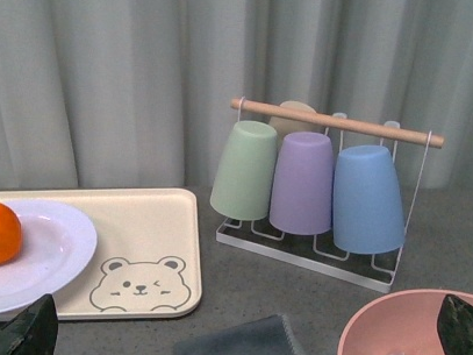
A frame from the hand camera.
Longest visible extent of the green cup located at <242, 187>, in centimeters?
~12.2 centimeters
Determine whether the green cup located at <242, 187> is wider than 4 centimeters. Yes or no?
yes
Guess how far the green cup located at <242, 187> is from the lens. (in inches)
~22.4 inches
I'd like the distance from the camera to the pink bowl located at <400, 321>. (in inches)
~16.0 inches
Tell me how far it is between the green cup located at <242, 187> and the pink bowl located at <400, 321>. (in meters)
~0.239 meters
